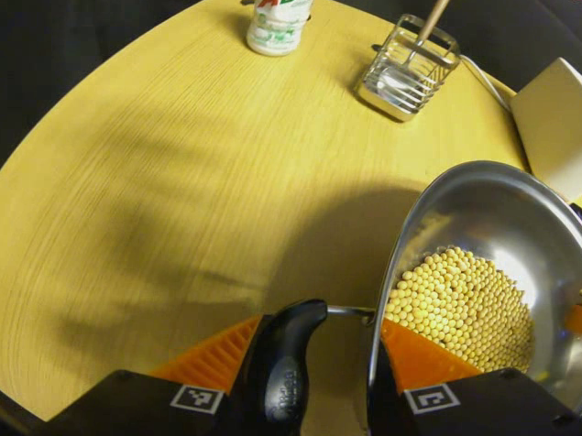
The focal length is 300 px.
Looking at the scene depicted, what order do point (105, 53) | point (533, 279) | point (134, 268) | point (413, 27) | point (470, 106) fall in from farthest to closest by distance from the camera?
point (105, 53)
point (470, 106)
point (413, 27)
point (533, 279)
point (134, 268)

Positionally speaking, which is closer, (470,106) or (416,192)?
(416,192)

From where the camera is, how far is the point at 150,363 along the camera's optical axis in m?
0.15

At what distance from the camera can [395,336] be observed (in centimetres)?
11.4

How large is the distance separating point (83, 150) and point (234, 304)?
0.18 meters

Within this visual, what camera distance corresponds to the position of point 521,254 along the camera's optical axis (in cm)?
21.0

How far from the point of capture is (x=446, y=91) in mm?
358

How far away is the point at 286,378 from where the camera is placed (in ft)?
0.31

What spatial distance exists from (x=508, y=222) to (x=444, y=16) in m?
0.56

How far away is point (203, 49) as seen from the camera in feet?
0.89

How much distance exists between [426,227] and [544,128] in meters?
0.34

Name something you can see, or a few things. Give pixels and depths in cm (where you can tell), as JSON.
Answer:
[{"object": "round stainless-steel pot", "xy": [535, 235], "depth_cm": 20.0}, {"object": "pale soybeans", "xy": [462, 304], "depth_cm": 18.5}, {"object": "pale wooden round worktop", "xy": [159, 162], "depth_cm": 20.8}, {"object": "wire utensil basket", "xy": [407, 76]}]

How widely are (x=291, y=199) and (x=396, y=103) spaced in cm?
16.6

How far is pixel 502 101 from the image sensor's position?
1.315ft

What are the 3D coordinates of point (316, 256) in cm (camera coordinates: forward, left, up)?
(20.8, -1.8, -3.1)

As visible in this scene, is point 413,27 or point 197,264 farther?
point 413,27

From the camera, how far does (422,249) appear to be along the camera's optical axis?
197 millimetres

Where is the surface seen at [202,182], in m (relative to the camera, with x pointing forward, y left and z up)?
(0.210, 0.066, 0.028)
